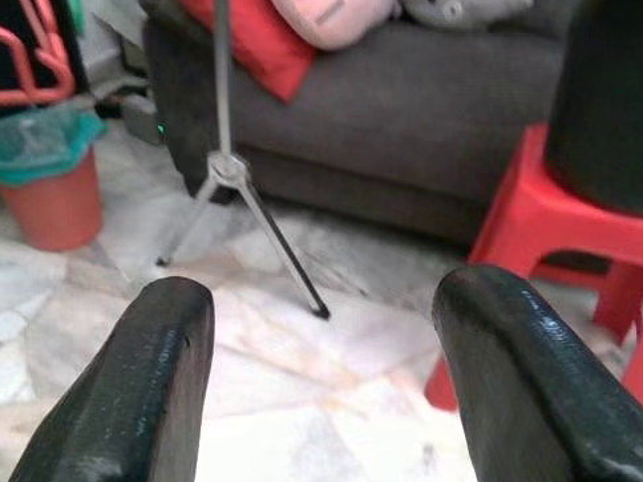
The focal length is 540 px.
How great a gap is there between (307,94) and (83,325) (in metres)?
0.662

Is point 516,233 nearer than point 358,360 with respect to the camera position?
Yes

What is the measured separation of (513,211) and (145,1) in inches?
34.46

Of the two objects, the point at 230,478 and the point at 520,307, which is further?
the point at 230,478

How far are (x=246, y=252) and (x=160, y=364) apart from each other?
1236mm

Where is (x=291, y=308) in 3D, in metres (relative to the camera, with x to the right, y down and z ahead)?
(-0.066, 0.144, 1.155)

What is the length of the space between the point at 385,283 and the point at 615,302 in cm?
45.9

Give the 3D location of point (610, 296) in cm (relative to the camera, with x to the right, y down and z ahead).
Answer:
(57.4, 11.2, 110.4)

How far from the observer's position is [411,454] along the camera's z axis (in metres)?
0.906

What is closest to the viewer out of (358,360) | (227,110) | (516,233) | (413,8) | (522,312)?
(522,312)

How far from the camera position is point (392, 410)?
0.970 meters

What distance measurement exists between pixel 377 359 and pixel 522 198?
440 millimetres

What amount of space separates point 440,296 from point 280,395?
0.922 m

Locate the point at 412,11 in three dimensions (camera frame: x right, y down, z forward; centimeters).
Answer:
(20.0, -51.1, 123.4)

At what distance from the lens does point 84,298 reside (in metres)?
1.138

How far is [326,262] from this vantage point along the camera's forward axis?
1.282 m

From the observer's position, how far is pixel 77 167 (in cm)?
116.4

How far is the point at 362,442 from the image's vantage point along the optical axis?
0.916m

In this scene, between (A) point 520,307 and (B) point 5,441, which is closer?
(A) point 520,307

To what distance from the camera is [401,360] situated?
106.2cm

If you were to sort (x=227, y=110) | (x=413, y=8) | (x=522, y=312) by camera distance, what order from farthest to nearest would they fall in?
(x=413, y=8) → (x=227, y=110) → (x=522, y=312)

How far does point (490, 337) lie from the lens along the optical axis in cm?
8.1

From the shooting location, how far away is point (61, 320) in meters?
1.082
